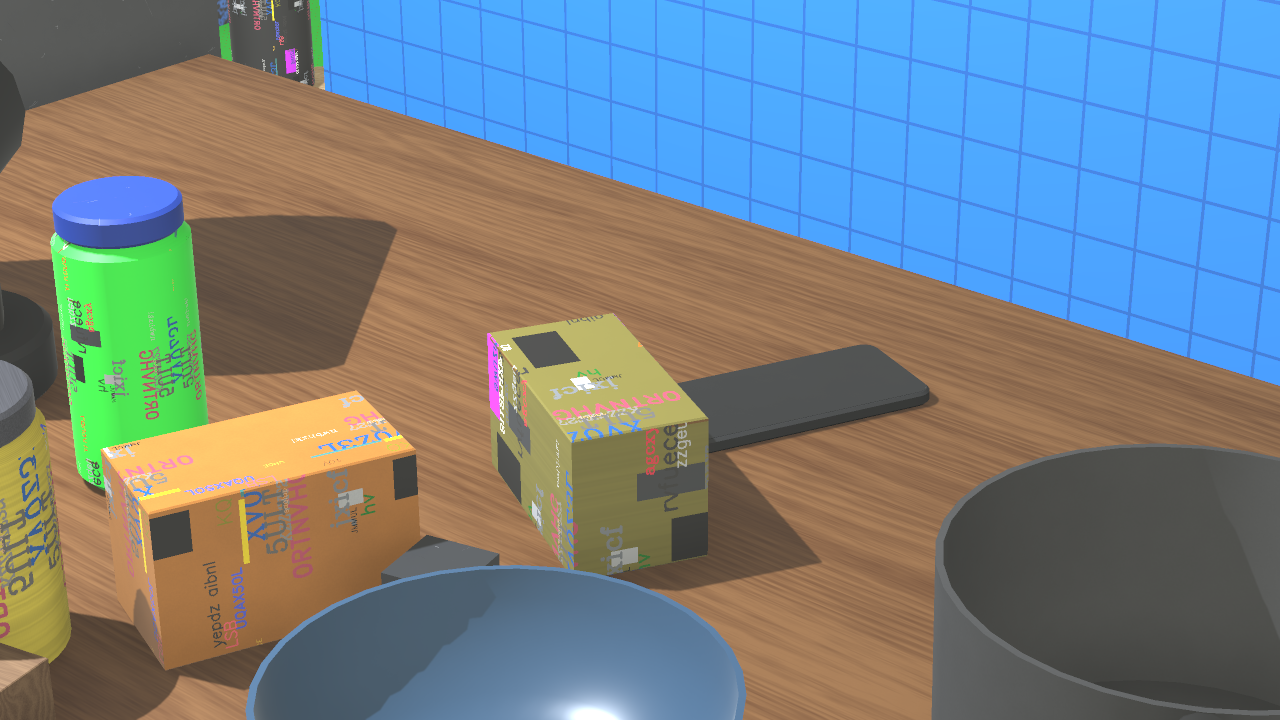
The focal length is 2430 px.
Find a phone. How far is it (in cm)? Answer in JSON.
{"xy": [803, 395], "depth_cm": 128.2}
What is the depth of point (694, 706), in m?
0.975
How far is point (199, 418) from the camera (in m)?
1.204
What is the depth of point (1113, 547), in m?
1.013
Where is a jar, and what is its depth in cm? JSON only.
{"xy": [127, 314], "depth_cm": 115.5}
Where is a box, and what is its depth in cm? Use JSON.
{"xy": [599, 445], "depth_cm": 109.8}
